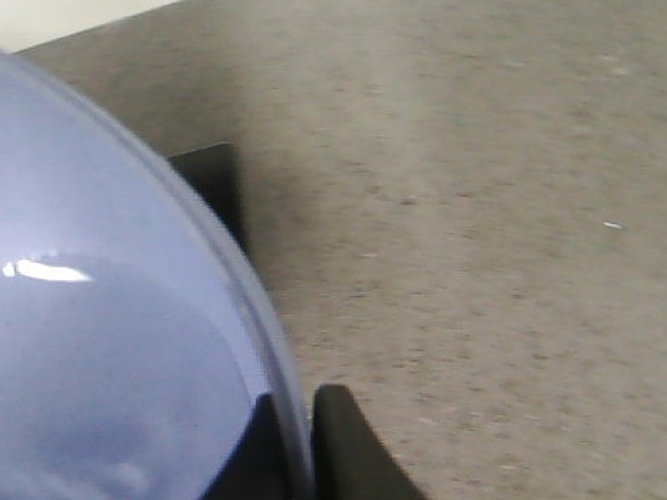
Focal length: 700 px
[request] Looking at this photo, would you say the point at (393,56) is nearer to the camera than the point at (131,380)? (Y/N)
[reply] N
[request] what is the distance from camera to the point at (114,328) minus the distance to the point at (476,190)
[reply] -22.6 centimetres
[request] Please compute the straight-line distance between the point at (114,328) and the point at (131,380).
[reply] 1.1 centimetres
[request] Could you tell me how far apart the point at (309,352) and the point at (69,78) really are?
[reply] 24.5 centimetres
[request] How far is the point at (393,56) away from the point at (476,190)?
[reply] 9.6 centimetres
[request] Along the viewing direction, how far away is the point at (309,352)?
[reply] 35.8 centimetres
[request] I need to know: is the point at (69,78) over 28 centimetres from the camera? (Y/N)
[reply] Y
